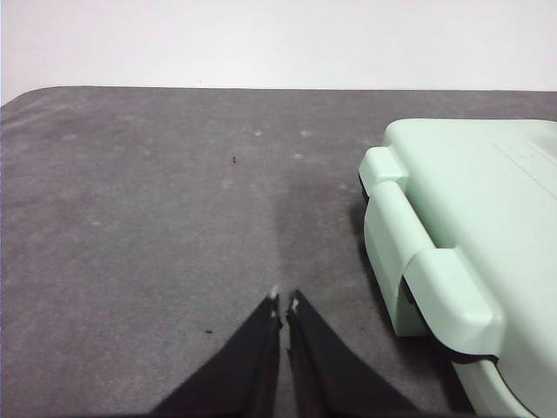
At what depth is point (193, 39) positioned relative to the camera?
62.6 cm

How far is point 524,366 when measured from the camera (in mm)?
156

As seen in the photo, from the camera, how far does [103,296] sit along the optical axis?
0.27 metres

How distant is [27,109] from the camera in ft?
1.86

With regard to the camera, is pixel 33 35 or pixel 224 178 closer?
pixel 224 178

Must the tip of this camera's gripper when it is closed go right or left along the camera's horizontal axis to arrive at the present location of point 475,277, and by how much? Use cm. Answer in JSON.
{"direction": "right", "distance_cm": 8.8}

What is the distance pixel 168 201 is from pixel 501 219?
0.919 feet

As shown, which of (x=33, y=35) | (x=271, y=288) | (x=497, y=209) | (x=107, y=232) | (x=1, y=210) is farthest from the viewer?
(x=33, y=35)

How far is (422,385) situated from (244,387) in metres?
0.19

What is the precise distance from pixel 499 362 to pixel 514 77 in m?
0.69

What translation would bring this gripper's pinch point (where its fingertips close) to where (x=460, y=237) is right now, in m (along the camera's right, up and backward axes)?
(0.090, 0.015, -0.083)

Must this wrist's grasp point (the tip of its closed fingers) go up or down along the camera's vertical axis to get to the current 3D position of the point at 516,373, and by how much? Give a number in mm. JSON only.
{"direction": "down", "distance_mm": 36}

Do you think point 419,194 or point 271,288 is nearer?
point 419,194

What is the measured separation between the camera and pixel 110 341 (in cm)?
24.4

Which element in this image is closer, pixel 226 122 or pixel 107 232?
pixel 107 232

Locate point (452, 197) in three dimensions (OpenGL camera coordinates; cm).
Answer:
(9.8, 0.7, -23.2)

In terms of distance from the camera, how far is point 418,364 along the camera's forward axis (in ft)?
0.78

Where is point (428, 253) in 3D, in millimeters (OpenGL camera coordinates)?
(74, -23, -203)

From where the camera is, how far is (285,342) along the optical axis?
251 millimetres

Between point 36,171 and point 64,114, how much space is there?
0.17m

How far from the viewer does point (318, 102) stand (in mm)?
634

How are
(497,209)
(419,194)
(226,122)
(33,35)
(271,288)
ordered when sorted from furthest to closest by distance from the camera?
(33,35) > (226,122) > (271,288) > (419,194) > (497,209)

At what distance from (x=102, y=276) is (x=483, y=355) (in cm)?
25.0

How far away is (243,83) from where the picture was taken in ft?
2.20

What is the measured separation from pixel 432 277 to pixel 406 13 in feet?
1.86

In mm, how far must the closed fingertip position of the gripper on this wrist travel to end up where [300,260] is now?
190

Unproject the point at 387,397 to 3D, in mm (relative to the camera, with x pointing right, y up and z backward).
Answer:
(18, -33, -69)
